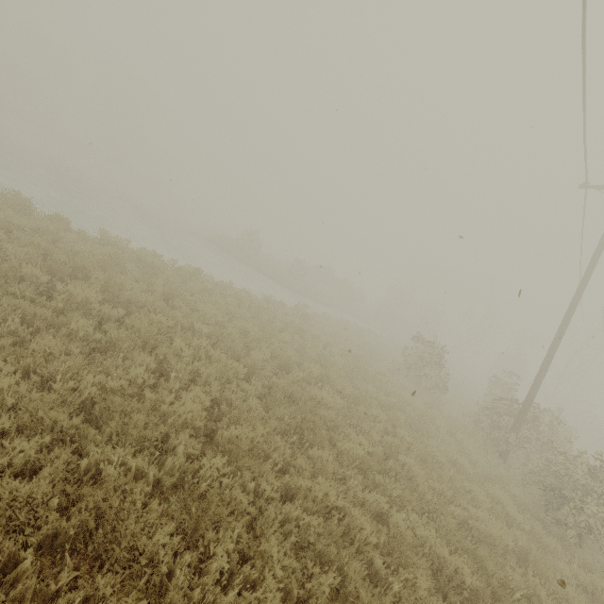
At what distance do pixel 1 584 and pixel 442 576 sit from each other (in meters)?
6.08

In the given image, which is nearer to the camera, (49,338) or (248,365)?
(49,338)

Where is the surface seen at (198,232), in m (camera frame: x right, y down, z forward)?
(-10.33, -6.93, 30.19)

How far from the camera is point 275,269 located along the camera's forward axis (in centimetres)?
2980

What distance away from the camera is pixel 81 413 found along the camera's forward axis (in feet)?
14.1

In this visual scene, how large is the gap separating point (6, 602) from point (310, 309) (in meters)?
21.2

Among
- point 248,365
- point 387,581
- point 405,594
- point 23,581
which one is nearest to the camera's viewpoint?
point 23,581

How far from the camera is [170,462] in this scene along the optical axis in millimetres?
4242

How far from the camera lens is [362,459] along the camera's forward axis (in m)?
6.86

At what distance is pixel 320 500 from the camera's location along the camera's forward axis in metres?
5.08

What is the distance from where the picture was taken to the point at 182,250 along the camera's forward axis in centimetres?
1964

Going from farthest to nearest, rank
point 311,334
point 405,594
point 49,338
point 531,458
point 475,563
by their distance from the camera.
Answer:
point 311,334
point 531,458
point 475,563
point 49,338
point 405,594

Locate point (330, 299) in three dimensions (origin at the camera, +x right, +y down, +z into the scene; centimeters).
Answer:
(304, -25, 3188)

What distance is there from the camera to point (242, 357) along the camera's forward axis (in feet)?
28.6

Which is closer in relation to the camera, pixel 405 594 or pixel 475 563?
pixel 405 594

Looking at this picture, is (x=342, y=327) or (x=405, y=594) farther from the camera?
(x=342, y=327)

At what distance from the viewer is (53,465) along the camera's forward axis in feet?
11.2

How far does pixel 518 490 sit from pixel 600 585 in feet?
8.74

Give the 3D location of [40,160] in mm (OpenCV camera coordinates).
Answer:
(-18970, -10220, 21875)

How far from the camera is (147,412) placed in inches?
193

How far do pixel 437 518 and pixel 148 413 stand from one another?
6.32 m
